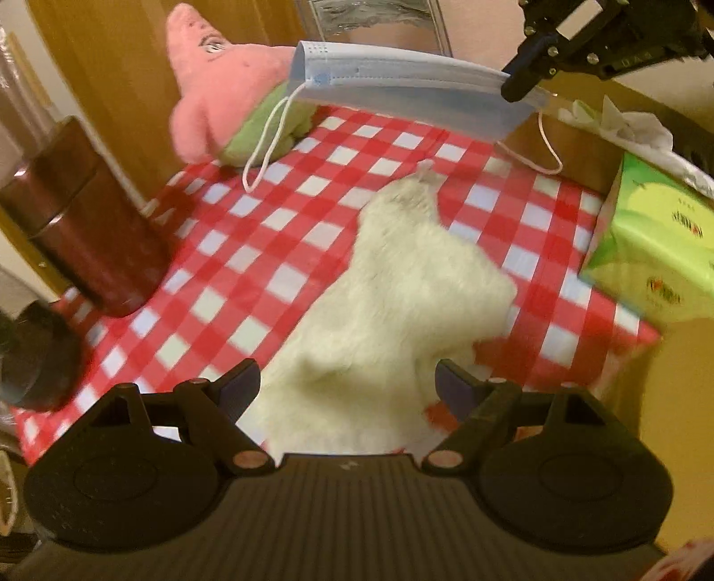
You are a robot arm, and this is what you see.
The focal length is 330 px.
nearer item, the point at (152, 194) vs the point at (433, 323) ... The point at (433, 323)
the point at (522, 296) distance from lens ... 22.4 cm
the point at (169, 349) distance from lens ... 25.6 cm
